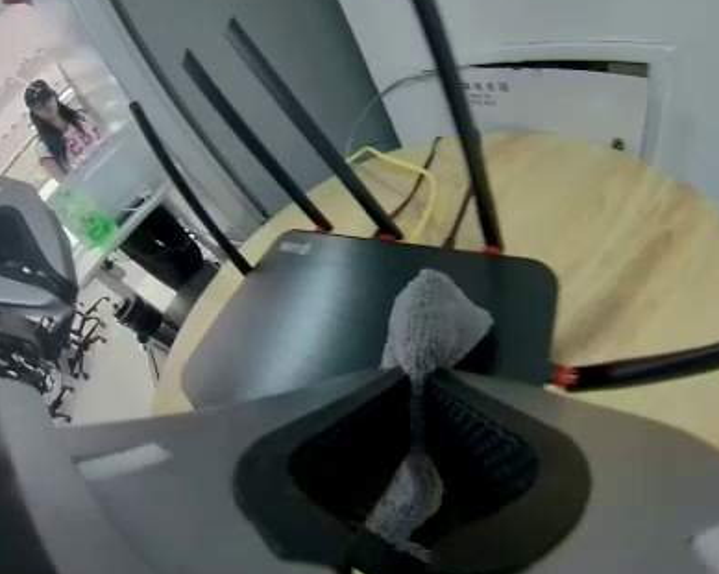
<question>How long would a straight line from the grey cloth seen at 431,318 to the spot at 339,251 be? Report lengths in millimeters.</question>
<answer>125 millimeters</answer>
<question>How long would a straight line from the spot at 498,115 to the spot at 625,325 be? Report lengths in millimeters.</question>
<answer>292 millimeters</answer>
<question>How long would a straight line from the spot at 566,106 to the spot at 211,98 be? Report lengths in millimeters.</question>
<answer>341 millimeters</answer>
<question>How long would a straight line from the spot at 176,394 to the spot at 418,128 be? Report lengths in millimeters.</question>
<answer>507 millimeters</answer>
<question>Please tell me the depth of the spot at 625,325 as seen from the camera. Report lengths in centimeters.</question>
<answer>12.4 centimeters</answer>
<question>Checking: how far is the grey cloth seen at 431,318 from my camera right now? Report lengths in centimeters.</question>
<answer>11.0 centimeters</answer>
